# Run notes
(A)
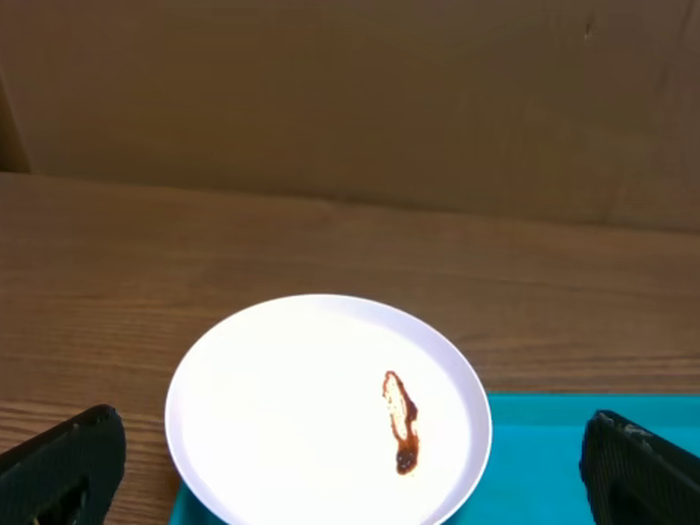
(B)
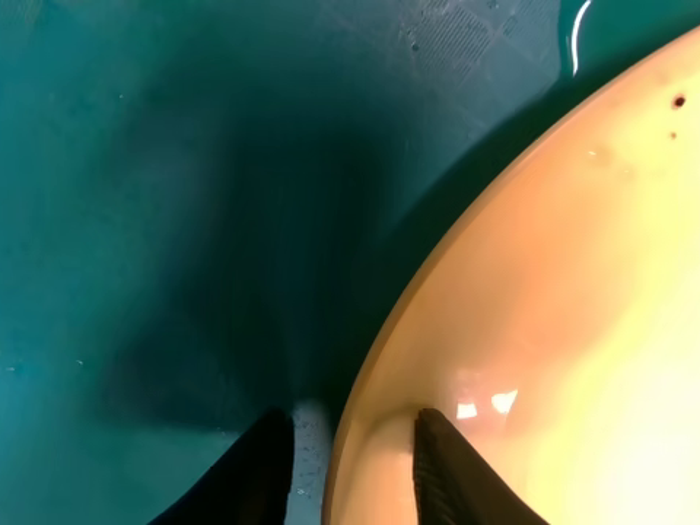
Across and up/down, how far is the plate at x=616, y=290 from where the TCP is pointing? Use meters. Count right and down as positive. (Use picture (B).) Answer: [0.051, -0.028]
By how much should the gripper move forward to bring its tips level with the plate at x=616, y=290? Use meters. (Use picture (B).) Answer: 0.008
